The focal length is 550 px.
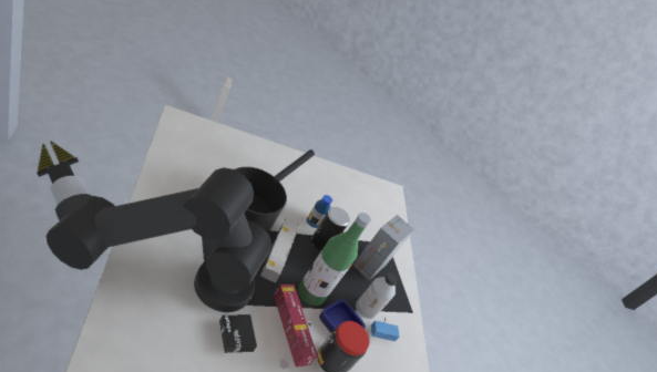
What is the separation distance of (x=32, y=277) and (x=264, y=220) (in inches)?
48.64

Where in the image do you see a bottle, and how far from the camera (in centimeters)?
(377, 296), 135.7 centimeters

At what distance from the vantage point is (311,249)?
4.931 ft

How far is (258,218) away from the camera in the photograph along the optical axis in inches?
54.79

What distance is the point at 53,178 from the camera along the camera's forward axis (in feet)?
3.78

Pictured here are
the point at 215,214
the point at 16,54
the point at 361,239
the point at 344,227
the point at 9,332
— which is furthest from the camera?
the point at 16,54

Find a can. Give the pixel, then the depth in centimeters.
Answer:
(330,227), 145.1 centimeters

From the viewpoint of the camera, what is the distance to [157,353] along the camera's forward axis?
3.644 ft

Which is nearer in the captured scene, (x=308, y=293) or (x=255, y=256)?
(x=255, y=256)

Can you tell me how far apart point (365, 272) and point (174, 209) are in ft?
2.01

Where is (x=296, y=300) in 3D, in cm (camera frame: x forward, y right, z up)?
(129.5, -7.7, -27.3)

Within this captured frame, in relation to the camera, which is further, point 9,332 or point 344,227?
point 9,332

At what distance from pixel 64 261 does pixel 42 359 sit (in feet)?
3.38

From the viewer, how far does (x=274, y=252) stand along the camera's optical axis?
1384 mm

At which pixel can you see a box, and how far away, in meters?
[383,246], 1.441 meters

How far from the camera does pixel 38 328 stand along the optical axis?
1.97m

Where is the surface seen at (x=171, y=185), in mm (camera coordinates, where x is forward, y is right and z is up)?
(1452, -420, 1)

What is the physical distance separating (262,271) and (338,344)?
29.1 cm

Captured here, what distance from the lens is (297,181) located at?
1684 mm

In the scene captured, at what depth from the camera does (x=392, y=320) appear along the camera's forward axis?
4.754 ft
